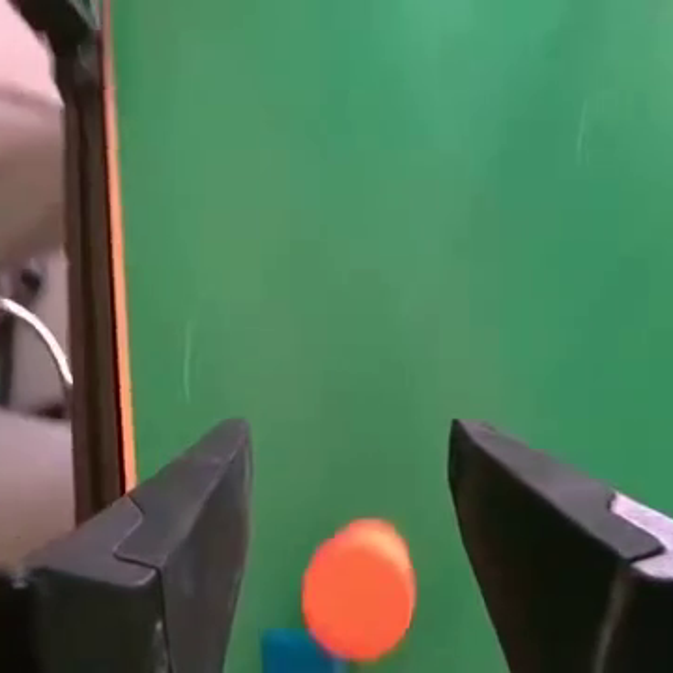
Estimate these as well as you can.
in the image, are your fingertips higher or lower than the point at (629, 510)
The fingertips are higher in the image.
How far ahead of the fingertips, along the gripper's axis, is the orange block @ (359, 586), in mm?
About 31 millimeters along the axis.
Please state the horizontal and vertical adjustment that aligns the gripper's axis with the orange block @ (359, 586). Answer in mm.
Move 4 millimeters to the right and 62 millimeters down.
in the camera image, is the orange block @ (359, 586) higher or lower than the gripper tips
The orange block @ (359, 586) is lower in the camera image.
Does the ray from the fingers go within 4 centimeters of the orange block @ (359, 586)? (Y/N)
N.
